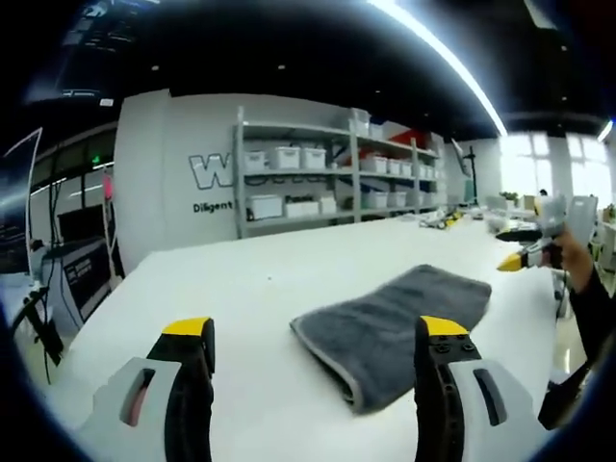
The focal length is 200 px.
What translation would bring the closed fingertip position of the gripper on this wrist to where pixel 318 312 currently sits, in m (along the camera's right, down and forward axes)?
(0.013, 0.077, 0.174)

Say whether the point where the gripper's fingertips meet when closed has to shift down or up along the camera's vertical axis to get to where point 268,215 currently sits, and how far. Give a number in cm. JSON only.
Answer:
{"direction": "up", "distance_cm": 22.3}

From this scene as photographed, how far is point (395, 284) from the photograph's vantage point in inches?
14.01

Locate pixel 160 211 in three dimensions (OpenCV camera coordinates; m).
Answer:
(-1.817, -0.225, 1.969)

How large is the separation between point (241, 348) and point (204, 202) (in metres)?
2.40

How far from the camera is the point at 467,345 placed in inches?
2.54

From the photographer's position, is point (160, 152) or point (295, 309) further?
point (160, 152)

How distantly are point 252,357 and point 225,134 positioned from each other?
8.753 feet

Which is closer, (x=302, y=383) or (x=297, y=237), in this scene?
(x=302, y=383)

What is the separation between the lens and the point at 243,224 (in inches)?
83.66

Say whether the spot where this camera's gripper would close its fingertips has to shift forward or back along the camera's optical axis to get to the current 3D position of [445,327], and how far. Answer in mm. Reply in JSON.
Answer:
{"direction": "back", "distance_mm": 39}

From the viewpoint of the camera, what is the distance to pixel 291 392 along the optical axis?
0.17 metres

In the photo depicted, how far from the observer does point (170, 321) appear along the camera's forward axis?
282 mm

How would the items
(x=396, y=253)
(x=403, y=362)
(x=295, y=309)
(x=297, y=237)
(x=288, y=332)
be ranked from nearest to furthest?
(x=403, y=362) → (x=288, y=332) → (x=295, y=309) → (x=396, y=253) → (x=297, y=237)

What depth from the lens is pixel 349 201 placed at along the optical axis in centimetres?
306.1

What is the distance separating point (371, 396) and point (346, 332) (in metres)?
0.10

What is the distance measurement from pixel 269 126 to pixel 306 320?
86.13 inches

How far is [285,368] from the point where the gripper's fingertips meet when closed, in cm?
14.7

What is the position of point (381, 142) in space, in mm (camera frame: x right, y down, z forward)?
(1084, -1338, 2820)

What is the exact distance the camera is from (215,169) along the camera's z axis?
7.447ft

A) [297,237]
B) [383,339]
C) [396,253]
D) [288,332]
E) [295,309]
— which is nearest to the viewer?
[383,339]

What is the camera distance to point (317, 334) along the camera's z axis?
9.75 inches

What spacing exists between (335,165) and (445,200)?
11.153ft

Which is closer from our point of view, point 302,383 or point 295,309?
point 302,383

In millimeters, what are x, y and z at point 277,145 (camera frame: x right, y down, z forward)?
(-450, -1129, 2566)

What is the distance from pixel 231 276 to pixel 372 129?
3.06m

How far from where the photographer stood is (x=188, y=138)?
2.02 m
